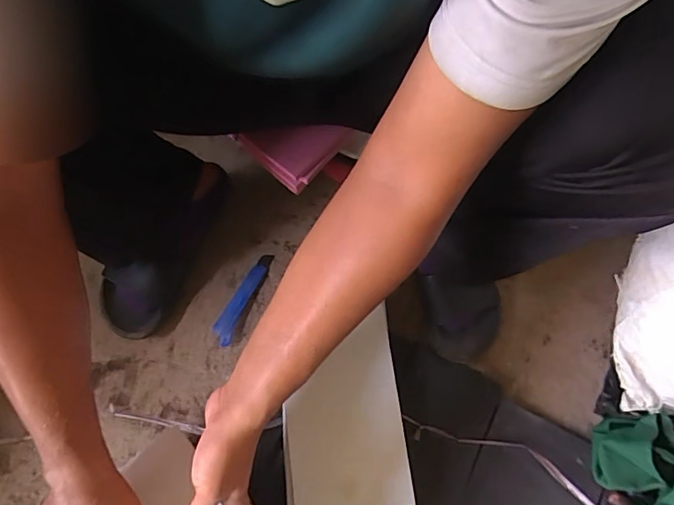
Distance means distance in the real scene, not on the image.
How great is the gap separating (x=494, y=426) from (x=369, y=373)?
0.196 m

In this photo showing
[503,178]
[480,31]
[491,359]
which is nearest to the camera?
[480,31]

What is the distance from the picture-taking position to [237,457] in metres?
0.431

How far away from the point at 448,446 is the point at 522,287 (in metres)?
0.261

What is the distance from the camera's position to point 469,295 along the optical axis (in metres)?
0.729

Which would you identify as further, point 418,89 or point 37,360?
point 37,360

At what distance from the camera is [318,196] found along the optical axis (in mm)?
814

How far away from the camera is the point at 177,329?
732 millimetres

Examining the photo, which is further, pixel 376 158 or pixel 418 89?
pixel 376 158

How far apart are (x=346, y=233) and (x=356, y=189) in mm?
37

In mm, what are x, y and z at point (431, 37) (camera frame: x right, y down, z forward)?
(59, -135, 310)

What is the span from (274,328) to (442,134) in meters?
0.216

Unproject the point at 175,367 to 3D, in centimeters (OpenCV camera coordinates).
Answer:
(-23.8, 16.9, 72.0)

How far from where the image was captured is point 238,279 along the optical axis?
0.761m

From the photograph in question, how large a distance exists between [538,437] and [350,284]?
18.22 inches

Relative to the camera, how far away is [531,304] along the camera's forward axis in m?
0.754

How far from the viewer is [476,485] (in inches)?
26.43

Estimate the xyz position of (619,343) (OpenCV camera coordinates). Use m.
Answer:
(0.389, 0.125, 0.685)

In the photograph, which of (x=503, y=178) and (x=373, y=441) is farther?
(x=373, y=441)

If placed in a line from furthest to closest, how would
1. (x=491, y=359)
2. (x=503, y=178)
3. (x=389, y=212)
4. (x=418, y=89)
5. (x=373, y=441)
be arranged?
(x=491, y=359)
(x=373, y=441)
(x=503, y=178)
(x=389, y=212)
(x=418, y=89)

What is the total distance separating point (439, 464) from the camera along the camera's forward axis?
67.7 cm

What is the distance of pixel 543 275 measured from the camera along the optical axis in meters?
0.757

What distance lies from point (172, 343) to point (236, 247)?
0.174 metres
